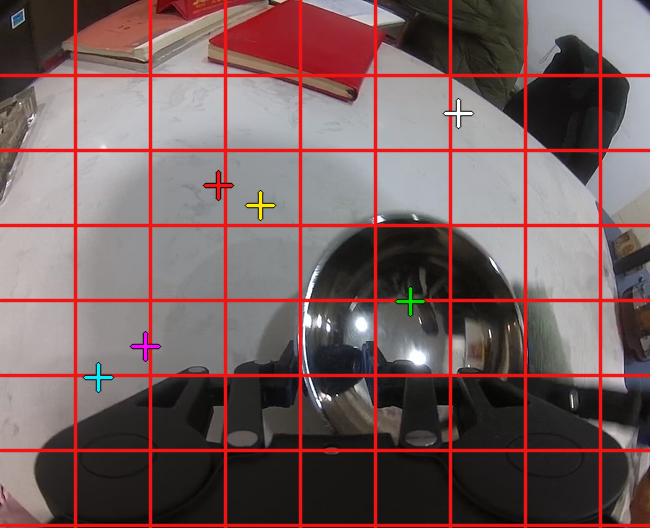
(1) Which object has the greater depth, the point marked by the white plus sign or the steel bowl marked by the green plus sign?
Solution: The point marked by the white plus sign
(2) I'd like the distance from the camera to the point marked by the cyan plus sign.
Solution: 128 millimeters
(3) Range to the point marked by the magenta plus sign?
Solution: 145 millimeters
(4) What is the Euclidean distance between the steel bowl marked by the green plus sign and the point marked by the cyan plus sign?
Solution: 186 millimeters
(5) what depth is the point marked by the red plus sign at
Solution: 197 millimeters
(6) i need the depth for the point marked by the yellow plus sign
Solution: 201 millimeters
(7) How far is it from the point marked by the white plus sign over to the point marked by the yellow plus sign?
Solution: 323 millimeters
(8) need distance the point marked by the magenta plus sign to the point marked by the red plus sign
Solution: 119 millimeters
